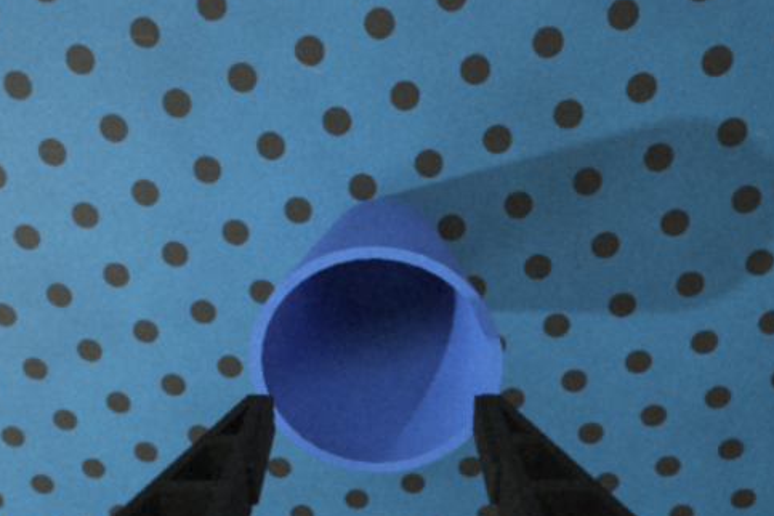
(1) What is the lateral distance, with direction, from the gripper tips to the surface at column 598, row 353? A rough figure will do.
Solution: Close to 9 centimetres right.
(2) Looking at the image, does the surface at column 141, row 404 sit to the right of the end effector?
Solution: Nope.
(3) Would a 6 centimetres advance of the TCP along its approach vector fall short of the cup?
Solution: Yep.
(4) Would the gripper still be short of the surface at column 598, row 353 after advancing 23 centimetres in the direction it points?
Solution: Nope.
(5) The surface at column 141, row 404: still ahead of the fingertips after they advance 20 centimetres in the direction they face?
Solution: Nope.
